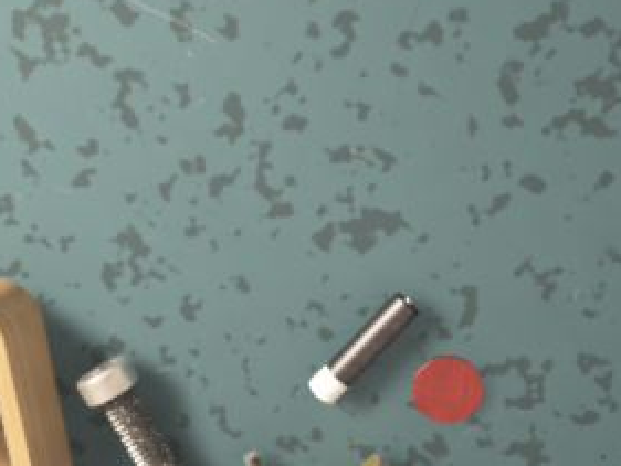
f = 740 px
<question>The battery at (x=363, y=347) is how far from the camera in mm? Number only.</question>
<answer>245</answer>
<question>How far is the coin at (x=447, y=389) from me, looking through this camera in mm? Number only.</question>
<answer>255</answer>
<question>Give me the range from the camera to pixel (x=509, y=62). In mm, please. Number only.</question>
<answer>235</answer>
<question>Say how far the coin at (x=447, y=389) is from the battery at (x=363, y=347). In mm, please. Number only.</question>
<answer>36</answer>
